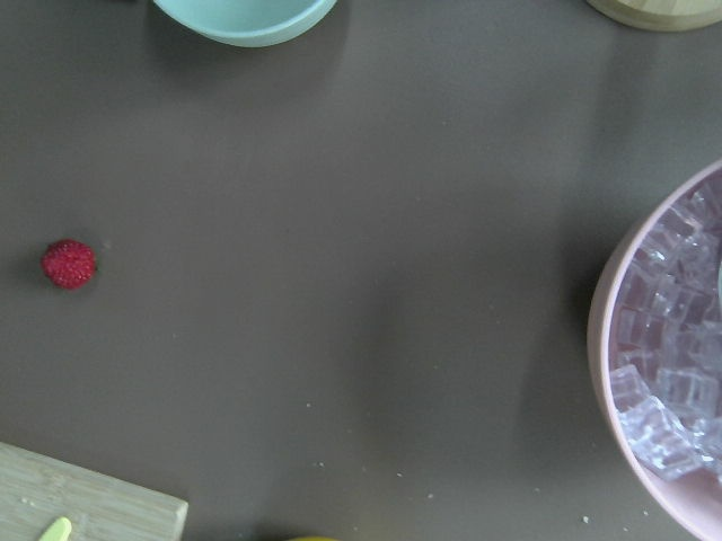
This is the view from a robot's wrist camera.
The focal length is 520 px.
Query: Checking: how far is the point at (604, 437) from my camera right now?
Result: 33.2 centimeters
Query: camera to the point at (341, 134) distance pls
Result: 34.3 centimeters
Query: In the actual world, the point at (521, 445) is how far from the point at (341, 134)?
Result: 23.4 centimeters
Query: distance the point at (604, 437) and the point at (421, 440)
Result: 11.6 centimeters
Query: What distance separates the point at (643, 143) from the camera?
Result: 32.8 centimeters
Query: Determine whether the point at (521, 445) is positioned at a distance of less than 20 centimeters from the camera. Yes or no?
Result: No
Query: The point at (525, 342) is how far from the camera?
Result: 33.5 centimeters
